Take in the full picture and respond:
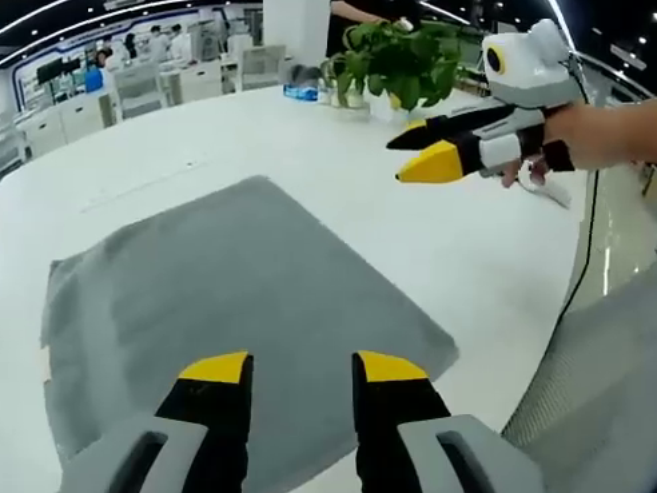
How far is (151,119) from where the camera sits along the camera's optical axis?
74.4 cm

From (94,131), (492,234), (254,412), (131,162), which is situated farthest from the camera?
(94,131)

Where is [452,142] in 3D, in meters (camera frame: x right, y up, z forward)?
(0.096, 0.078, 0.193)

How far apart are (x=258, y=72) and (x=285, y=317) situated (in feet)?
9.363

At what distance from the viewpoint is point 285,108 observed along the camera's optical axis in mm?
780

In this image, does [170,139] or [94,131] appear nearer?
[170,139]

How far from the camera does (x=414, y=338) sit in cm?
24.1

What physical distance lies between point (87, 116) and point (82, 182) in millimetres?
2153

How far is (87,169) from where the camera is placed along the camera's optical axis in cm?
47.6

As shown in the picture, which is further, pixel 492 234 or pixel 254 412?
pixel 492 234

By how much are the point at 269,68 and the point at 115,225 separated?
2.756 meters

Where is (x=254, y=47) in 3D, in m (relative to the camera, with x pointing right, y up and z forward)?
(-0.717, 1.957, 2.232)

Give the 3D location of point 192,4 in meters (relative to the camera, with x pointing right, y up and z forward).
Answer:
(-2.964, 5.325, 4.009)

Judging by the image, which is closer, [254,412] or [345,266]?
[254,412]

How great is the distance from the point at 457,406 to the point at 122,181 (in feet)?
2.011

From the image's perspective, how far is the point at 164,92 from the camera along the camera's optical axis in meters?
1.989

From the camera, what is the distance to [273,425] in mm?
177

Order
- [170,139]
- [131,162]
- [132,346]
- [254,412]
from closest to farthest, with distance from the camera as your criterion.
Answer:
[254,412]
[132,346]
[131,162]
[170,139]

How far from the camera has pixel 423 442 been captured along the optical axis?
56 mm

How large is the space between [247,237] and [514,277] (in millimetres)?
338

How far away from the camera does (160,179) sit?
434mm

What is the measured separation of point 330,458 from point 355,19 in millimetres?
1763

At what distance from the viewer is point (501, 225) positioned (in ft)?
1.253
